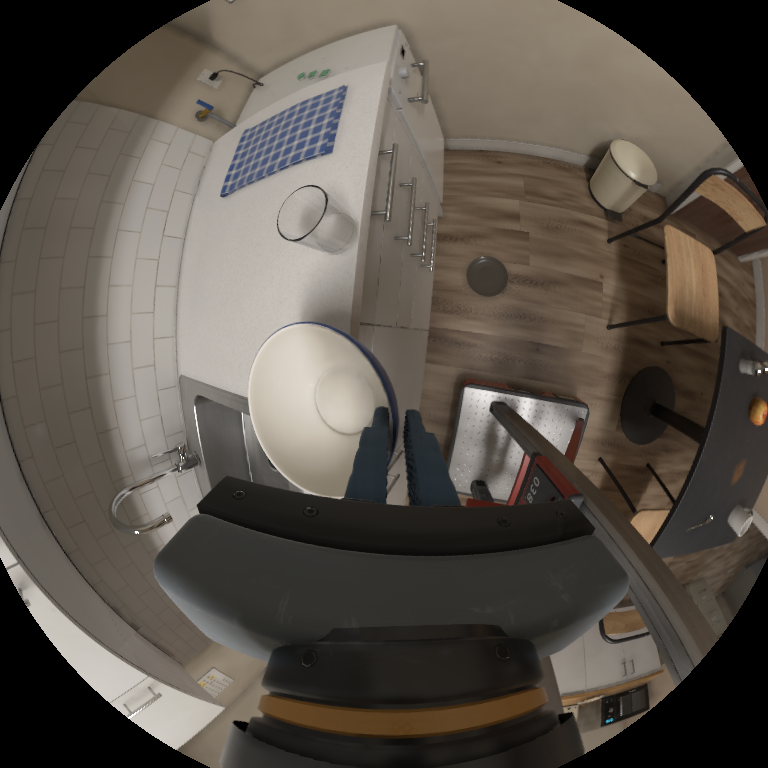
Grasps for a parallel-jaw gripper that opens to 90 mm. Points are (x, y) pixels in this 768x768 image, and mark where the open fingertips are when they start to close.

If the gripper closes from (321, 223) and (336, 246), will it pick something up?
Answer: Yes

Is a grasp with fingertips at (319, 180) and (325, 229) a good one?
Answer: No

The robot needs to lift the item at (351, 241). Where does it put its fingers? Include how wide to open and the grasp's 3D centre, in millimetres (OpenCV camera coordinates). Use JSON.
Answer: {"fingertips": [[311, 254], [346, 200]], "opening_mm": 84, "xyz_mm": [-69, -197, 272]}

